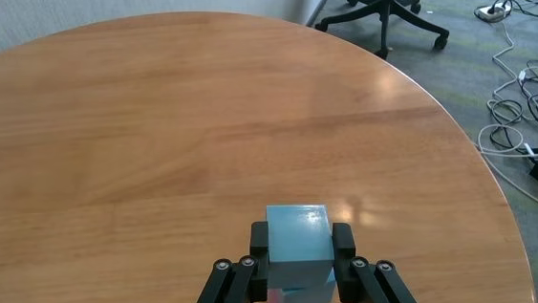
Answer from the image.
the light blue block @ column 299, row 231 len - 1.6 inches
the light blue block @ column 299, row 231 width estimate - 1.1 inches
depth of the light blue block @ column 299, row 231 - 7.0 inches
